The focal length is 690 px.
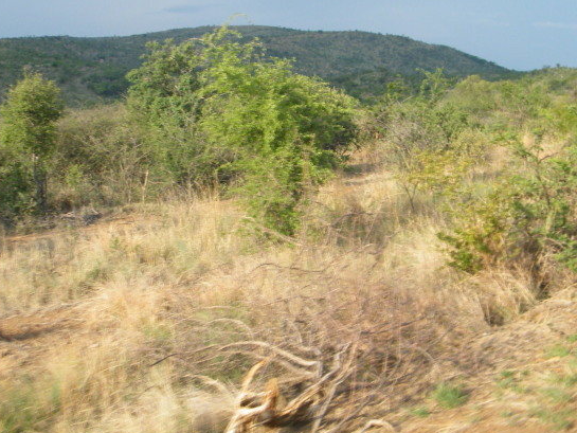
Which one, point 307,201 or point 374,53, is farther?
point 374,53

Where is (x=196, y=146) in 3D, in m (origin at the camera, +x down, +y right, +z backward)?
(-1.48, -1.96, -14.48)

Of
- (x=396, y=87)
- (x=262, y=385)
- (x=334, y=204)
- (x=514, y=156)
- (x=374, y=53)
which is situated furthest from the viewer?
(x=374, y=53)

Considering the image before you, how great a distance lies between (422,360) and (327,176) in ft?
16.6

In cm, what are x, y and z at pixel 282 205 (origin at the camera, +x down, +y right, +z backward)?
(-16, -10, -1033)

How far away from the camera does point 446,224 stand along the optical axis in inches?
399

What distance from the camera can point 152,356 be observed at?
6.40m

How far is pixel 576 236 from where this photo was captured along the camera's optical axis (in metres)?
8.19

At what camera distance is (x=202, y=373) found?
6.03 m

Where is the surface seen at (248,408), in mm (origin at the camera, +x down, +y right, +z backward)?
(1422, -301, -5066)

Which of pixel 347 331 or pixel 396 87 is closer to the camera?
pixel 347 331

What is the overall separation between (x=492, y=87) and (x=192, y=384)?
26.2 meters

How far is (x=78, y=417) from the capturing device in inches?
216

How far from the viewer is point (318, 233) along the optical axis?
32.3 feet

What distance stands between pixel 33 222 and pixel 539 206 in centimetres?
949

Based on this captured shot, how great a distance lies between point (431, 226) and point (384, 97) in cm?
1117

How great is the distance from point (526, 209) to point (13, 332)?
6.03 metres

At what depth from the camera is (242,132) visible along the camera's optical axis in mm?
10469

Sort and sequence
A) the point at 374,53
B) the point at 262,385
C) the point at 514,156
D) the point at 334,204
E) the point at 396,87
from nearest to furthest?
1. the point at 262,385
2. the point at 514,156
3. the point at 334,204
4. the point at 396,87
5. the point at 374,53

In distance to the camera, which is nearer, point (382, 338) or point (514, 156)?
point (382, 338)

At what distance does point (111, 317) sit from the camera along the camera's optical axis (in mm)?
7636

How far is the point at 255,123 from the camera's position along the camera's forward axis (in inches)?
406

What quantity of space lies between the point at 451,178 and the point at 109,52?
205 feet
